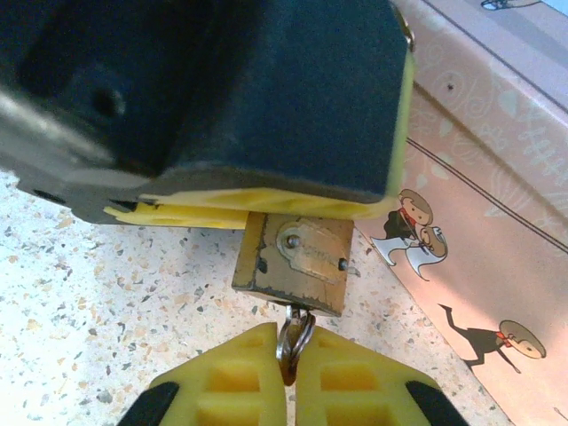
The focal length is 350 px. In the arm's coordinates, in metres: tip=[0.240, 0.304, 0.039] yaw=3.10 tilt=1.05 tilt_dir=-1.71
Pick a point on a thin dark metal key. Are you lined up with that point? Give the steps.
Thin dark metal key: pixel (292, 334)
Going straight down, the gripper lands at: (290, 345)
Gap right in the image ≈ -0.002 m
Gap up in the image ≈ 0.000 m
Image right, in the arm's axes = (cos(yaw), sin(yaw)) = (cos(3.10), sin(3.10)) = (-0.999, 0.042)
Image up, in the arm's axes = (-sin(yaw), cos(yaw)) = (-0.042, -0.999)
Move = gap right × image right + gap up × image up = -0.002 × (-0.999, 0.042) + 0.000 × (-0.042, -0.999) = (0.002, 0.000) m
Goal = tip + move = (0.240, 0.304) + (0.002, 0.000) = (0.242, 0.304) m
Distance to move = √(0.002² + 0.000²) = 0.002 m
Lined up (within 0.02 m)? 0.002 < 0.02, so yes
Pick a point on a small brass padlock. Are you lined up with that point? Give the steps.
Small brass padlock: pixel (293, 261)
Going straight down, the gripper lands at: (290, 345)
Gap right in the image ≈ -0.005 m
Gap up in the image ≈ 0.009 m
Image right, in the arm's axes = (cos(yaw), sin(yaw)) = (cos(3.10), sin(3.10)) = (-0.999, 0.042)
Image up, in the arm's axes = (-sin(yaw), cos(yaw)) = (-0.042, -0.999)
Move = gap right × image right + gap up × image up = -0.005 × (-0.999, 0.042) + 0.009 × (-0.042, -0.999) = (0.005, -0.009) m
Goal = tip + move = (0.240, 0.304) + (0.005, -0.009) = (0.245, 0.295) m
Distance to move = √(0.005² + (-0.009)²) = 0.010 m
Lined up (within 0.02 m)? 0.010 < 0.02, so yes
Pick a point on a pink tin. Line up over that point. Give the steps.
Pink tin: pixel (479, 223)
Going straight down, the gripper lands at: (290, 345)
Gap right in the image ≈ 0.051 m
Gap up in the image ≈ 0.030 m
Image right, in the arm's axes = (cos(yaw), sin(yaw)) = (cos(3.10), sin(3.10)) = (-0.999, 0.042)
Image up, in the arm's axes = (-sin(yaw), cos(yaw)) = (-0.042, -0.999)
Move = gap right × image right + gap up × image up = 0.051 × (-0.999, 0.042) + 0.030 × (-0.042, -0.999) = (-0.052, -0.028) m
Goal = tip + move = (0.240, 0.304) + (-0.052, -0.028) = (0.188, 0.276) m
Distance to move = √((-0.052)² + (-0.028)²) = 0.059 m
Lined up before moving (within 0.02 m)? 0.059 ≥ 0.02, so no
